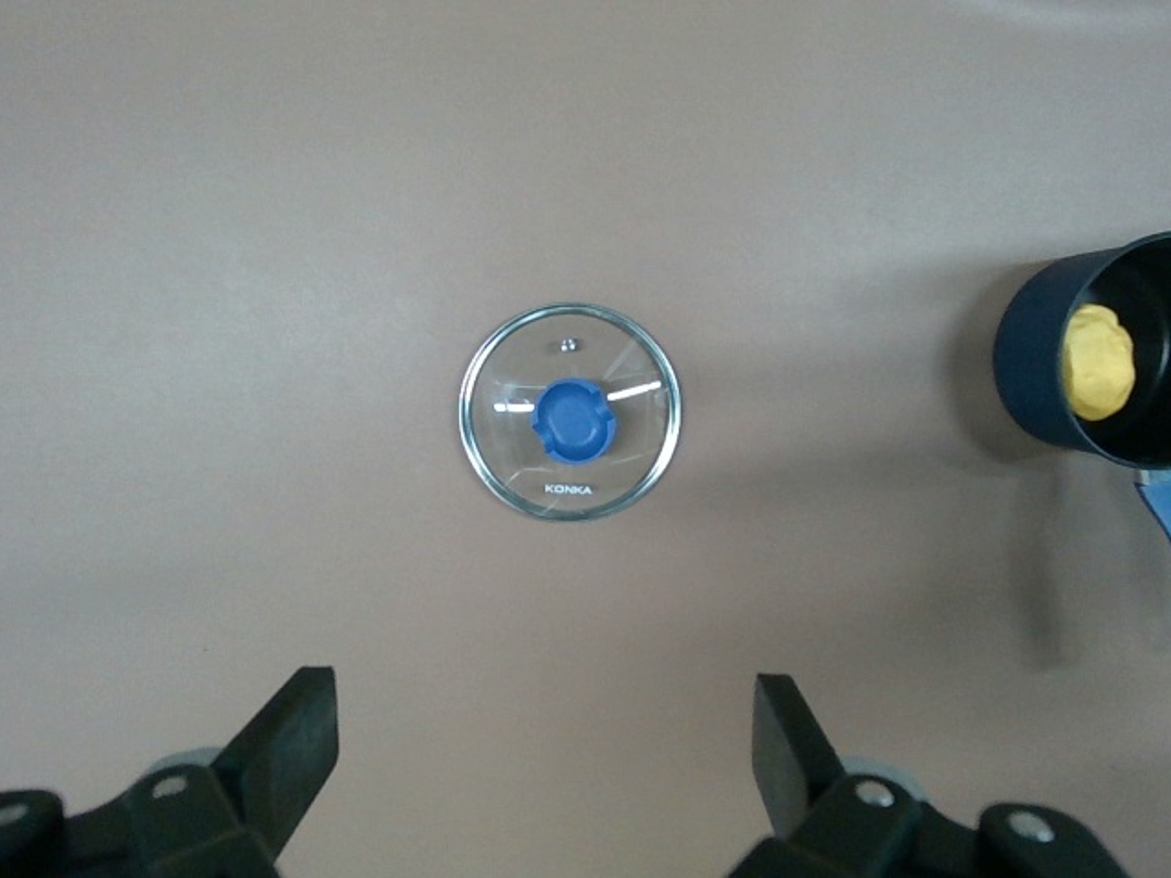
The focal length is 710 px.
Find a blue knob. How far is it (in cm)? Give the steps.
Pixel: (575, 425)
Opposite edges: (554, 382), (592, 459)
Size in pixels = sqrt((592 - 554)**2 + (459 - 382)**2) = 86 px
True size ~ 6.1 cm
Distance from the camera = focal length * true size / size in pixels = 710 * 6.1 / 86 = 50.4 cm
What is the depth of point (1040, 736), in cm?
62.8
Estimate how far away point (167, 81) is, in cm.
51.1
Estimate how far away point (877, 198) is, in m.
0.559
